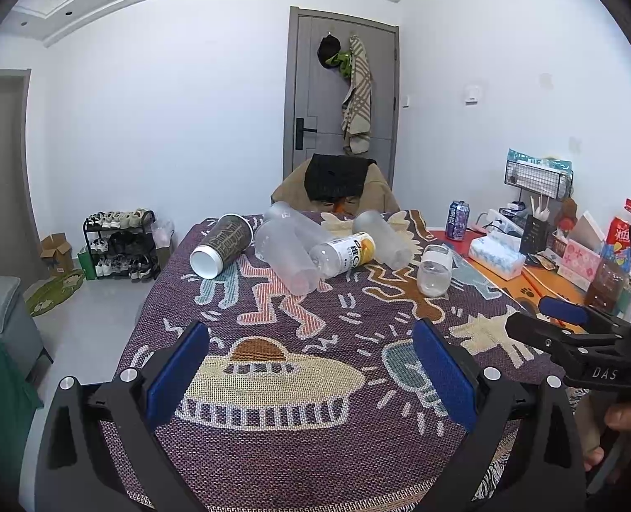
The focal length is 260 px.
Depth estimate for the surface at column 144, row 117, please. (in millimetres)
1353 mm.
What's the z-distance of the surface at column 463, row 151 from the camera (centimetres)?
115.4 cm.
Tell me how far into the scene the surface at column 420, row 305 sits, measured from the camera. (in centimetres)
39.8 cm.
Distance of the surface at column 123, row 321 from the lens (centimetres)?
126.1 cm.
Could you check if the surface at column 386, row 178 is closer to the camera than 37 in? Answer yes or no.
No.
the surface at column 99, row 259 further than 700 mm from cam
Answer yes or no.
Yes.
